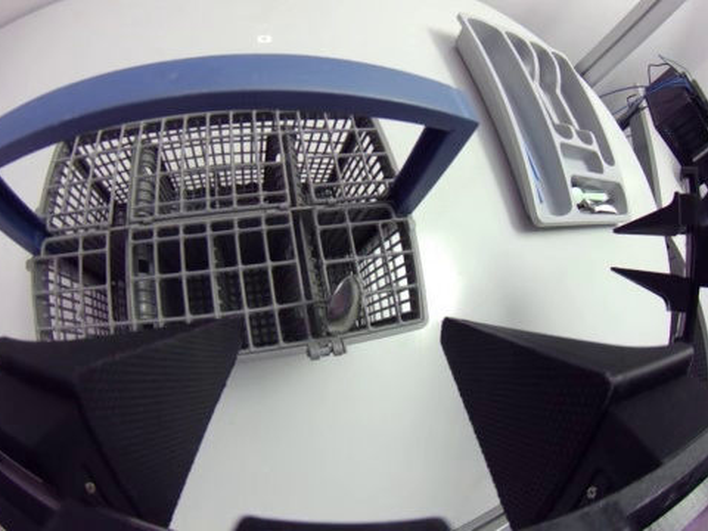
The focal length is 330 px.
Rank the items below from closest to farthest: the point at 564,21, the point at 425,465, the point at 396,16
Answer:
the point at 425,465 < the point at 396,16 < the point at 564,21

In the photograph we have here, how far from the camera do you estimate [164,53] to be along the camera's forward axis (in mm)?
308

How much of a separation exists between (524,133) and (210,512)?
59.4 cm

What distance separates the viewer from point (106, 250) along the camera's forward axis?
0.446 feet

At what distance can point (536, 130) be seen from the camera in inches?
16.07

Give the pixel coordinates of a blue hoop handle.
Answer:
(223, 81)

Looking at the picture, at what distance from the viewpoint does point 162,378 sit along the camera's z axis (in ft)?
0.208

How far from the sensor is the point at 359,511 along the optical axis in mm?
245

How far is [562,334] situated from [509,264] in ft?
0.396

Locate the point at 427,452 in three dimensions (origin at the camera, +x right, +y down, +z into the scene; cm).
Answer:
(7.0, 17.7, 27.6)

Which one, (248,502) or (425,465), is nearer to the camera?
(248,502)

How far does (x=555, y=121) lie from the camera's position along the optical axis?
441mm

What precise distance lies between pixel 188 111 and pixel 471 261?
1.045 ft

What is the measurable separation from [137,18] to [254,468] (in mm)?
584

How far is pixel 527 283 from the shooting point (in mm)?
356

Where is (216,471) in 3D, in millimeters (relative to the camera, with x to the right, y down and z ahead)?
(-112, 175, 224)

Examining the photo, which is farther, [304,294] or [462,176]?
[462,176]

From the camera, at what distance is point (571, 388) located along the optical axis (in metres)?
0.047
